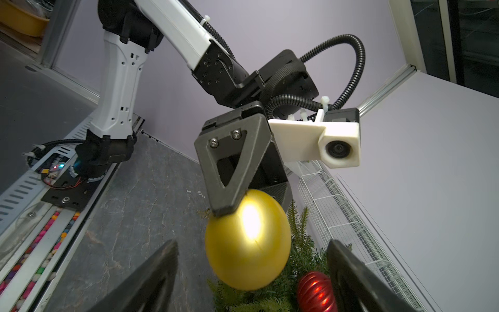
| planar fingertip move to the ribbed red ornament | Right: 8.5 centimetres, then down: 17.6 centimetres. |
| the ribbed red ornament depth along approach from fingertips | 6.4 centimetres. |
